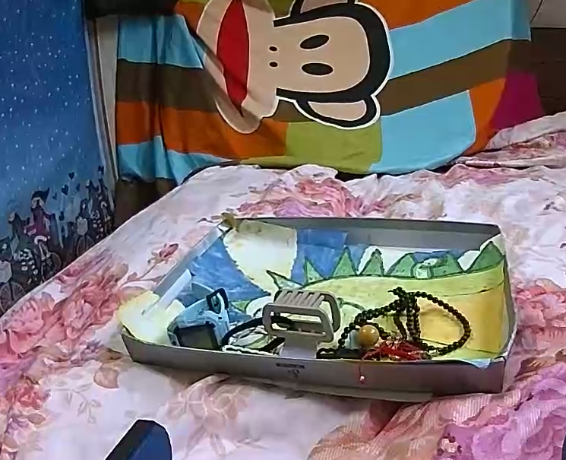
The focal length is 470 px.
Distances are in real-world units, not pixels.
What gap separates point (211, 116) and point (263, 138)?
0.211 m

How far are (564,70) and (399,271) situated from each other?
5.104ft

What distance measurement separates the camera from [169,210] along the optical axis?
2.572 feet

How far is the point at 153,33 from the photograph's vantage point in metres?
1.625

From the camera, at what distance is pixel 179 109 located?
1555 mm

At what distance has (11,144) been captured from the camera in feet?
3.491

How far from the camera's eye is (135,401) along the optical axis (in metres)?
0.382

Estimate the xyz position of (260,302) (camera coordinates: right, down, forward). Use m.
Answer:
(-0.024, 0.076, 0.485)

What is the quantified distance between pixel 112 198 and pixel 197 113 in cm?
41.1

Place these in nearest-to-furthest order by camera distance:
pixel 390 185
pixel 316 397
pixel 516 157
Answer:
1. pixel 316 397
2. pixel 390 185
3. pixel 516 157

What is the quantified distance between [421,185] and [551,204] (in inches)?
11.29

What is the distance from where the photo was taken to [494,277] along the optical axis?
1.378 feet

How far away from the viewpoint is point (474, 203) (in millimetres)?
799

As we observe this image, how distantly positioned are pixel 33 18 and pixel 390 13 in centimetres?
120.6

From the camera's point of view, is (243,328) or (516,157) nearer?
(243,328)

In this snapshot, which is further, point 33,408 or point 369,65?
point 369,65

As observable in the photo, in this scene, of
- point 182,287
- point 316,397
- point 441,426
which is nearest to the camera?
point 441,426

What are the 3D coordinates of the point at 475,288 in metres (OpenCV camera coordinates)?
(0.187, 0.055, 0.425)

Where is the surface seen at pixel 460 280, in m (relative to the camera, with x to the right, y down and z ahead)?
(0.177, 0.049, 0.443)

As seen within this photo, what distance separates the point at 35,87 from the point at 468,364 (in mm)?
1304

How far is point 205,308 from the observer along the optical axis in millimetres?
461

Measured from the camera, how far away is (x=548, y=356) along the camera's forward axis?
305 mm

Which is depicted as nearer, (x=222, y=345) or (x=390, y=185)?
(x=222, y=345)
